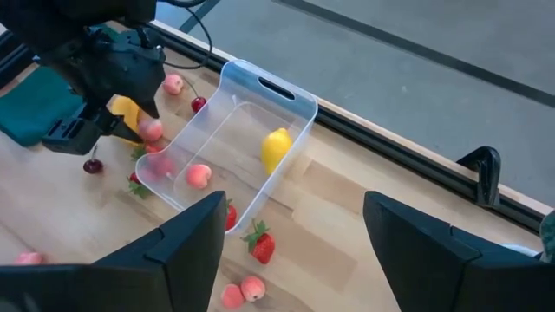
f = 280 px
Prompt: Reading the camera's view from left to right, is the gripper reached before the cherry at x=93, y=165?
Response: no

Prompt: If this photo were flipped vertically, top to bottom, would the strawberry at x=261, y=242 be on the right or left side of the cherry at x=93, y=165?
Response: right

Prompt: Using the usual image convention with the origin at the top-left corner, which has a smaller row index: the strawberry at x=261, y=242 or the cherry at x=93, y=165?
Response: the cherry

Prompt: Sorting by position in the frame with the lowest in the image listed first, which of the cherry at x=93, y=165 or the strawberry at x=261, y=242 comes first?
Response: the strawberry

